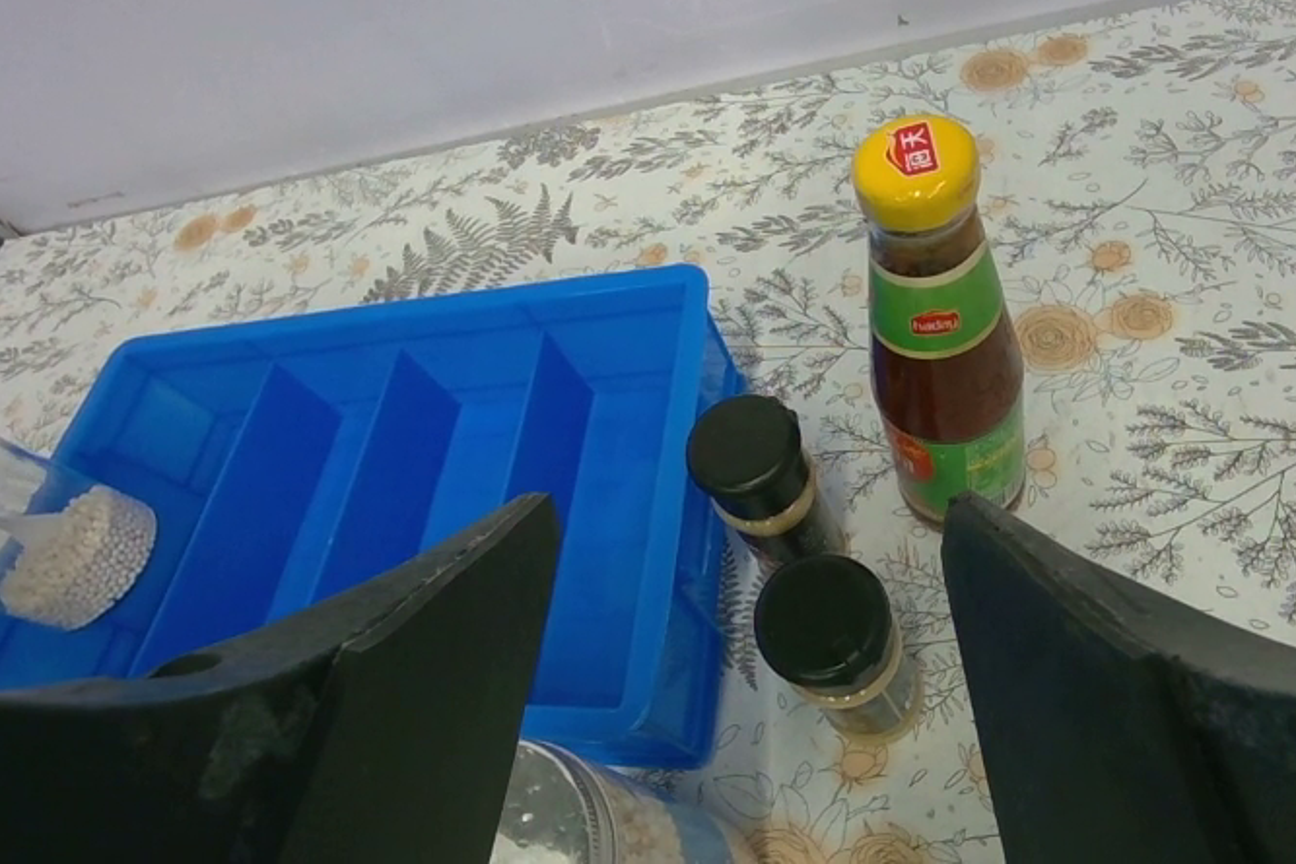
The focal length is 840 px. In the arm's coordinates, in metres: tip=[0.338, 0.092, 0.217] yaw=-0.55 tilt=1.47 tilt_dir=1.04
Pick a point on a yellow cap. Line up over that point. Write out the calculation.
Yellow cap: at (916, 173)
Going straight down, the gripper lands at: (864, 687)
Error right in the picture ≈ 0.039 m
Error up in the picture ≈ 0.101 m
Picture right, in the arm's axes = (cos(yaw), sin(yaw)) = (cos(-0.55), sin(-0.55)) = (0.853, -0.523)
Picture up, in the arm's axes = (-sin(yaw), cos(yaw)) = (0.523, 0.853)
Move = error right × picture right + error up × picture up = 0.039 × (0.853, -0.523) + 0.101 × (0.523, 0.853) = (0.086, 0.066) m
Goal = tip + move = (0.338, 0.092) + (0.086, 0.066) = (0.424, 0.158) m
Distance to move = √(0.086² + 0.066²) = 0.108 m
Already lined up (within 0.02 m)? 0.108 ≥ 0.02, so no
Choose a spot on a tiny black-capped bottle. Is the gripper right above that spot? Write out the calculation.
Tiny black-capped bottle: at (750, 465)
Going straight down, the gripper lands at: (864, 687)
Error right in the picture ≈ -0.030 m
Error up in the picture ≈ 0.073 m
Picture right, in the arm's axes = (cos(yaw), sin(yaw)) = (cos(-0.55), sin(-0.55)) = (0.853, -0.523)
Picture up, in the arm's axes = (-sin(yaw), cos(yaw)) = (0.523, 0.853)
Move = error right × picture right + error up × picture up = -0.030 × (0.853, -0.523) + 0.073 × (0.523, 0.853) = (0.013, 0.078) m
Goal = tip + move = (0.338, 0.092) + (0.013, 0.078) = (0.351, 0.170) m
Distance to move = √(0.013² + 0.078²) = 0.079 m
Lined up (within 0.02 m)? 0.079 ≥ 0.02, so no
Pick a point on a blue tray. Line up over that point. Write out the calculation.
Blue tray: at (321, 437)
Going straight down, the gripper lands at: (864, 687)
Error right in the picture ≈ -0.309 m
Error up in the picture ≈ 0.185 m
Picture right, in the arm's axes = (cos(yaw), sin(yaw)) = (cos(-0.55), sin(-0.55)) = (0.853, -0.523)
Picture up, in the arm's axes = (-sin(yaw), cos(yaw)) = (0.523, 0.853)
Move = error right × picture right + error up × picture up = -0.309 × (0.853, -0.523) + 0.185 × (0.523, 0.853) = (-0.167, 0.319) m
Goal = tip + move = (0.338, 0.092) + (-0.167, 0.319) = (0.171, 0.411) m
Distance to move = √((-0.167)² + 0.319²) = 0.360 m
Already lined up (within 0.02 m)? 0.360 ≥ 0.02, so no
